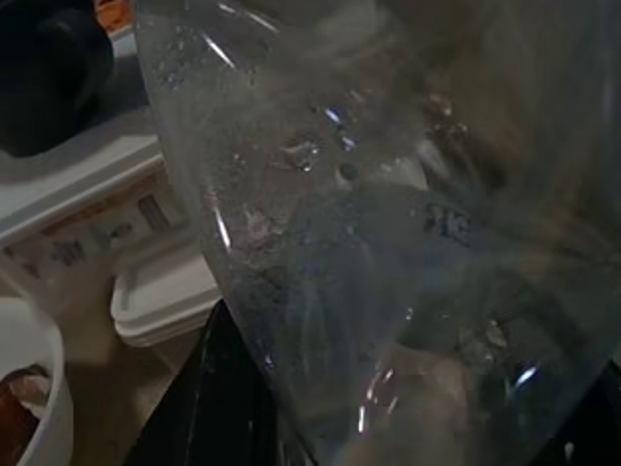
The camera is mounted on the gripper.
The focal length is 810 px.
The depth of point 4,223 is 314 mm.
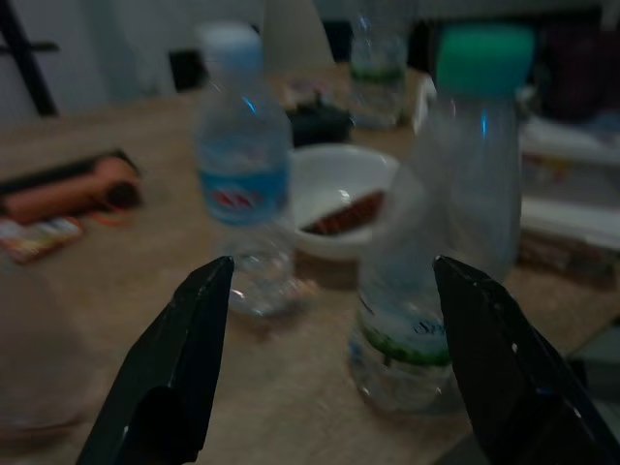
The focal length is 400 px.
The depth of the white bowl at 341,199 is 418 mm.
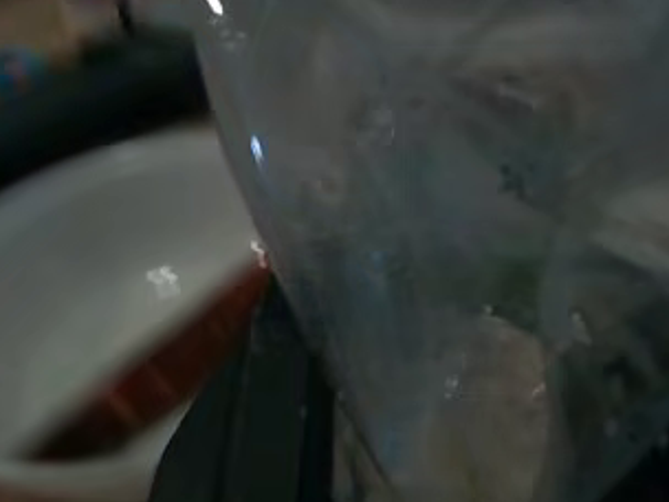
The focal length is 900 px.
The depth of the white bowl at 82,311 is 335 mm.
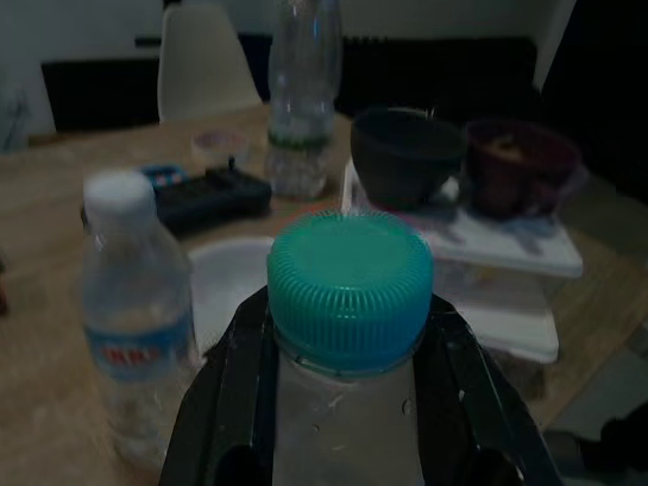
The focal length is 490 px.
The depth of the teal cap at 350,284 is 74 mm.
